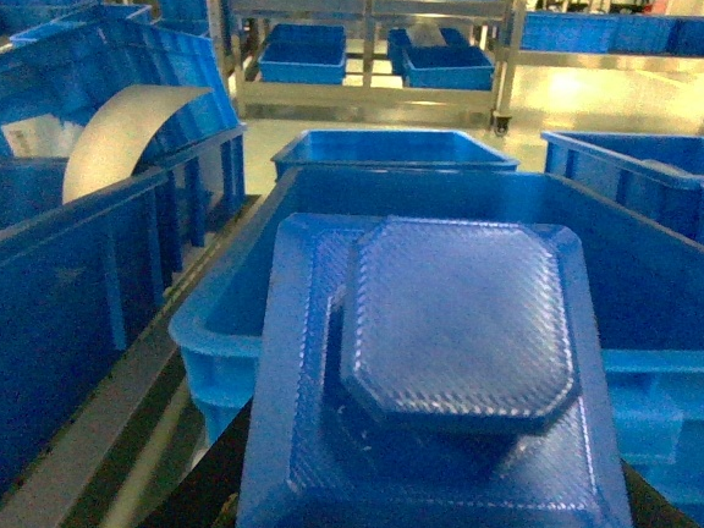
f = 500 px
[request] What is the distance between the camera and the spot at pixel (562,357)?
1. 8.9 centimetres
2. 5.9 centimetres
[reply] 2
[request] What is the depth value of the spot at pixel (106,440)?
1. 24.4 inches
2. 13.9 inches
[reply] 2
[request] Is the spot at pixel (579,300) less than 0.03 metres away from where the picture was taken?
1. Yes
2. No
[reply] 2
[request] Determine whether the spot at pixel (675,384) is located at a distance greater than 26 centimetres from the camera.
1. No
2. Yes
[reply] 1
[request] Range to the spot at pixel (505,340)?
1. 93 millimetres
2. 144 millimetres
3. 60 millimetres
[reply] 3
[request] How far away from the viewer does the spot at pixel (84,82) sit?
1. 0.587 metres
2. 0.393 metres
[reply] 1
